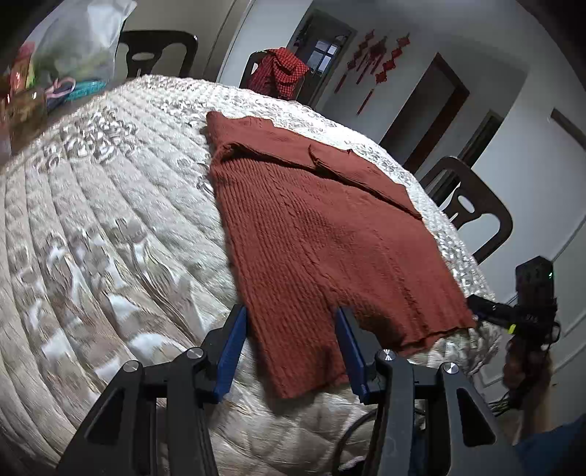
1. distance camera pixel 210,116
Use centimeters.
That's 25.5 cm.
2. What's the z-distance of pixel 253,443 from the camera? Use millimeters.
Looks like 81 mm.
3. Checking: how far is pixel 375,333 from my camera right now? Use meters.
0.149 m or so.
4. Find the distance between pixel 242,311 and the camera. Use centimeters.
It's roughly 11.5 cm from the lens.
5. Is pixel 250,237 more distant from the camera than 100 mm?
yep
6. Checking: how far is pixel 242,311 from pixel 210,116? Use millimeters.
272 mm
